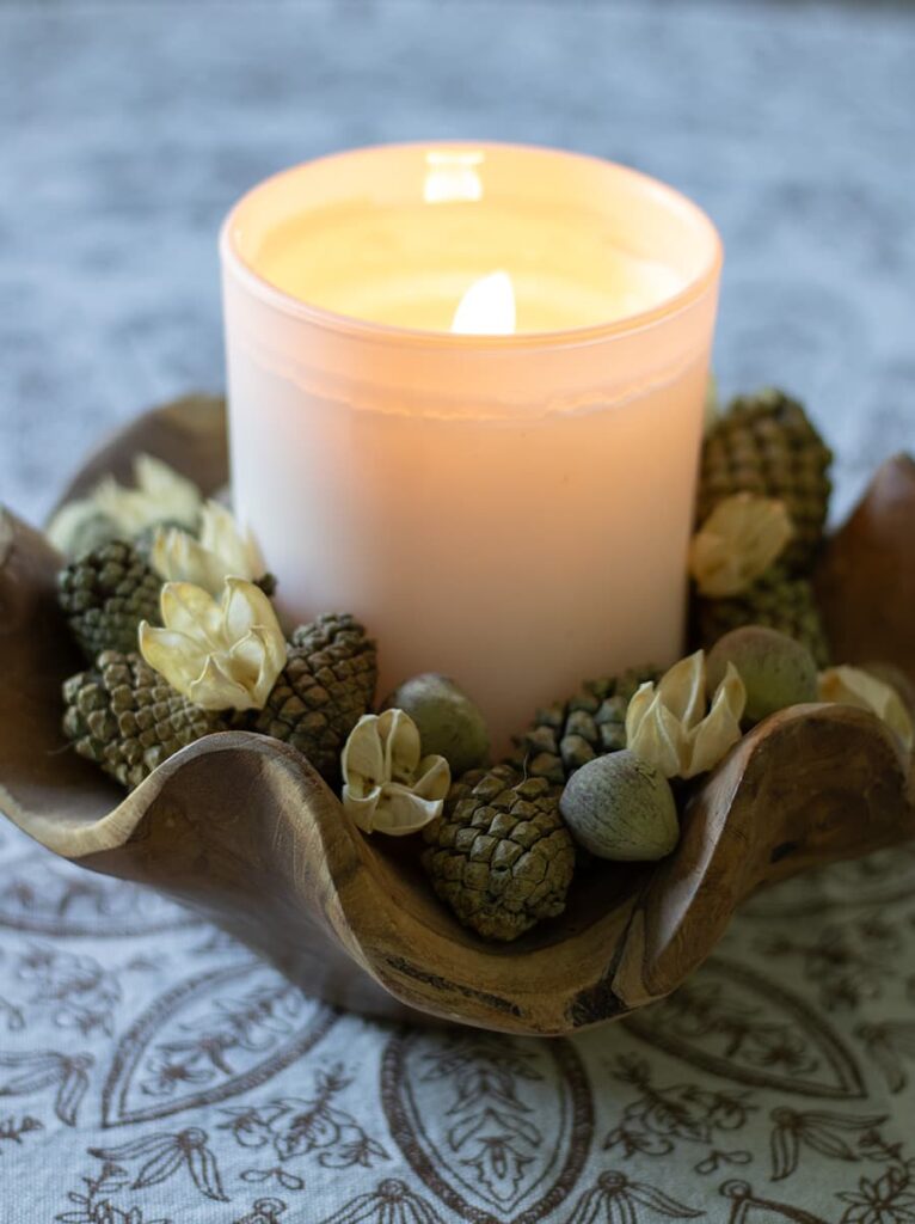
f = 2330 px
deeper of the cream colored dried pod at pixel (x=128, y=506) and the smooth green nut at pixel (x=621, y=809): the cream colored dried pod
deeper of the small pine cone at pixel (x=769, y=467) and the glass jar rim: the small pine cone
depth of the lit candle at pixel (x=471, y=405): 37.1 cm
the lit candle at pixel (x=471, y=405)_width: 8.3 cm
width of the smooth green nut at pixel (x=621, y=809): 1.9 cm
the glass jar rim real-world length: 8.1 cm
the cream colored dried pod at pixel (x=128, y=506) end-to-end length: 2.9 cm
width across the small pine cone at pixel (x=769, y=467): 2.7 cm
